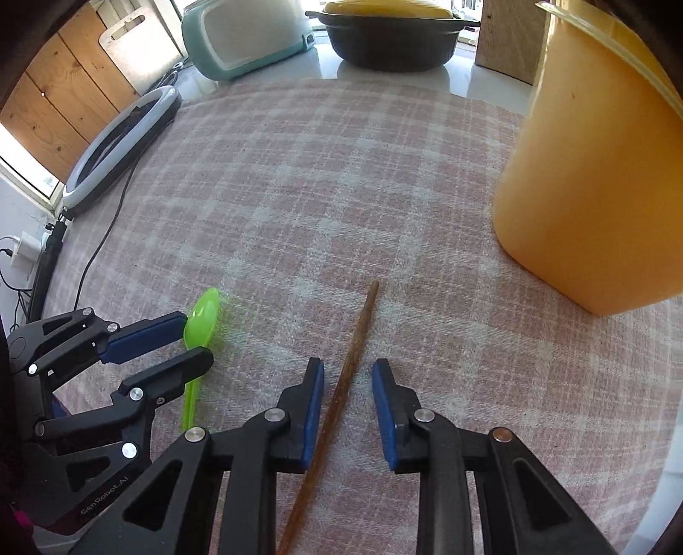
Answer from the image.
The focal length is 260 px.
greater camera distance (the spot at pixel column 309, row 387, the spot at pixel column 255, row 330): the spot at pixel column 255, row 330
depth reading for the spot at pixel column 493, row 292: 5.1 inches
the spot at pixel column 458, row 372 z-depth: 4.8 inches
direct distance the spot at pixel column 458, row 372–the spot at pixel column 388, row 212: 3.9 inches
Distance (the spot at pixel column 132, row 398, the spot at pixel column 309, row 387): 3.2 inches
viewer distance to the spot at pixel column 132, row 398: 3.2 inches
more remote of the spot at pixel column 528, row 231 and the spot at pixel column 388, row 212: the spot at pixel column 388, row 212
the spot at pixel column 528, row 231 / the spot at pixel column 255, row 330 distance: 6.1 inches
